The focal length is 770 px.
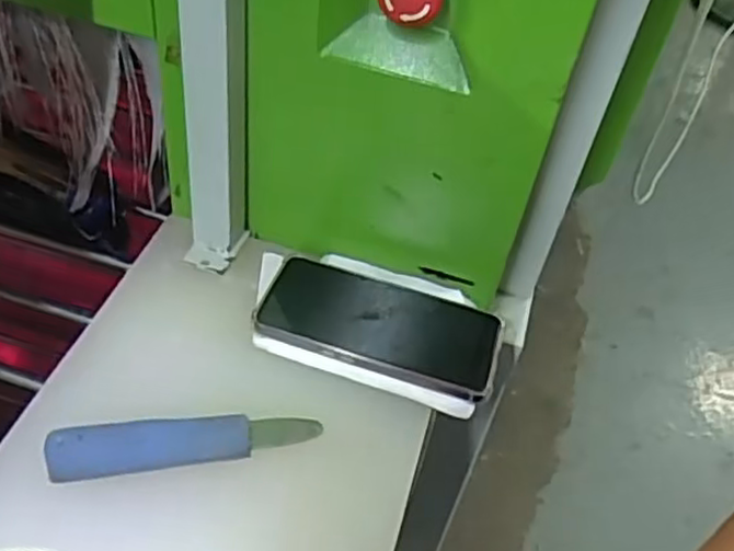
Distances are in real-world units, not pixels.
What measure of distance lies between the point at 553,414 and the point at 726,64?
141.6 centimetres

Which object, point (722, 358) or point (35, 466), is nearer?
point (35, 466)

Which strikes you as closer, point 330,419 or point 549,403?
point 330,419

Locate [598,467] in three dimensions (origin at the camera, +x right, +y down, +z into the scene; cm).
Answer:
(39.9, 33.0, 134.8)

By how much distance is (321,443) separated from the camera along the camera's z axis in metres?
0.472

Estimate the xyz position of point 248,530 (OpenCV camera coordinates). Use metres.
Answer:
(-0.071, 0.151, 0.460)

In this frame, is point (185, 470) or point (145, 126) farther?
point (145, 126)

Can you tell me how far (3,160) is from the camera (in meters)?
0.637

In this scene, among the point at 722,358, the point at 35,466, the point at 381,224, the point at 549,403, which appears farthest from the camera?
the point at 722,358

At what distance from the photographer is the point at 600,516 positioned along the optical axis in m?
1.282

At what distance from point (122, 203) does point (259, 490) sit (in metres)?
0.320

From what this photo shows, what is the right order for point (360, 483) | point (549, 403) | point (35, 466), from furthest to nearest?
point (549, 403) → point (360, 483) → point (35, 466)

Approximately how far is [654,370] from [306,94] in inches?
46.75

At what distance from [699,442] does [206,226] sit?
3.794ft

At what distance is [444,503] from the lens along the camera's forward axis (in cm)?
95.4

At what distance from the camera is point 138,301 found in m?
0.532

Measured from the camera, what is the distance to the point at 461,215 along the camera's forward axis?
0.542m

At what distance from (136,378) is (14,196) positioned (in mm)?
253

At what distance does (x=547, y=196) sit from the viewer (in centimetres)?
52.7

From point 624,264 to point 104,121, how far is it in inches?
51.58

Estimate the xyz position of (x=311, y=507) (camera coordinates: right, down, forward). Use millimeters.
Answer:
(-34, 141, 469)

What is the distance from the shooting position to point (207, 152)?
52.5 centimetres

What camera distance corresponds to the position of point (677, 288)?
1.632 metres
